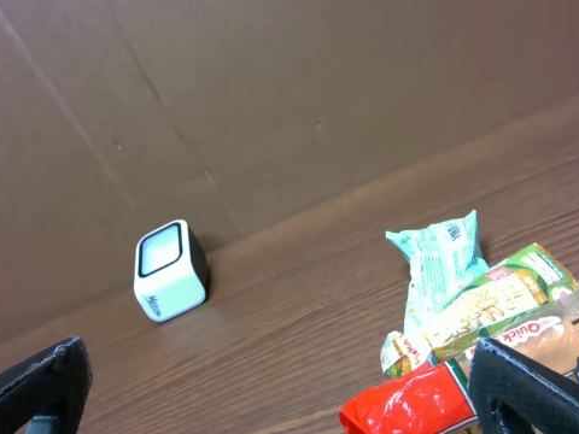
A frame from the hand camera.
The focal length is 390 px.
(1) Can you measure the scanner seen at (170, 270) to the spot at pixel (159, 200), in meters?
Solution: 0.173 m.
(2) Out of the scanner seen at (170, 270) and the spot at pixel (45, 187), which is closer in?
Solution: The scanner seen at (170, 270).
(3) Is it more than 1 m from the camera to the spot at pixel (159, 200)? Yes or no?
Solution: No.
(4) Say the depth of the spot at pixel (349, 203). [meters]
Solution: 0.599 m.
